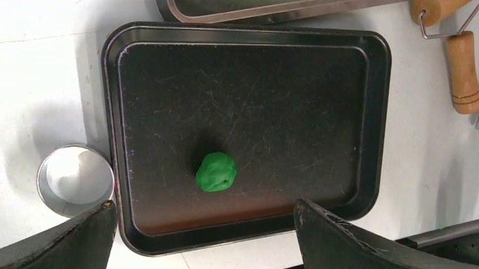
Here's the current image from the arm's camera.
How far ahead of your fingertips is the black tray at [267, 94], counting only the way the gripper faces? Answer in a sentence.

Depth-wise, along the approach, the black tray at [267, 94] lies in front of the fingers by 8.5 in.

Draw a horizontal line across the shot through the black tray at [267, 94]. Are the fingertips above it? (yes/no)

No.

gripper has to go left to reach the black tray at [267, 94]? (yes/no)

no

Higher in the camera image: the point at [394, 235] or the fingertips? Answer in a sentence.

In the camera image, the fingertips appear higher than the point at [394, 235].

